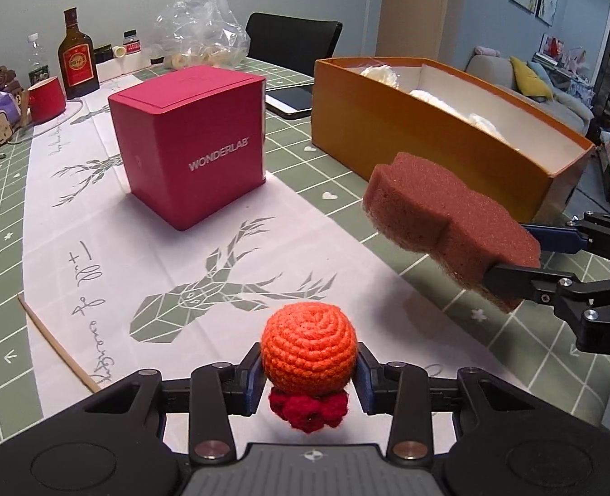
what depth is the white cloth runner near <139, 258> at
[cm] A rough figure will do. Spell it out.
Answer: twenty-eight centimetres
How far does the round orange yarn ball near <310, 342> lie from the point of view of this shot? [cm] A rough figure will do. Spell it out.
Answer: twelve centimetres
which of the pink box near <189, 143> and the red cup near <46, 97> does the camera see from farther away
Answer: the red cup
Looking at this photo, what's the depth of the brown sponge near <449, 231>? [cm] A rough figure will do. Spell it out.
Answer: eighteen centimetres
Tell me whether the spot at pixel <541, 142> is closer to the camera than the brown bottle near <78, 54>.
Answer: yes
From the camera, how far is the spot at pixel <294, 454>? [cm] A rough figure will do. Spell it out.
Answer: five centimetres
